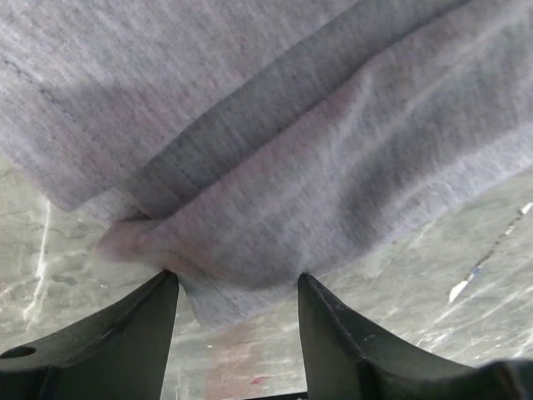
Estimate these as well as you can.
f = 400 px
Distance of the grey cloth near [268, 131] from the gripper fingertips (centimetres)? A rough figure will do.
6 centimetres
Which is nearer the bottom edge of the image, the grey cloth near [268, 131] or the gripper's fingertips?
the gripper's fingertips
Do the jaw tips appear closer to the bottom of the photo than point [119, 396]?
no
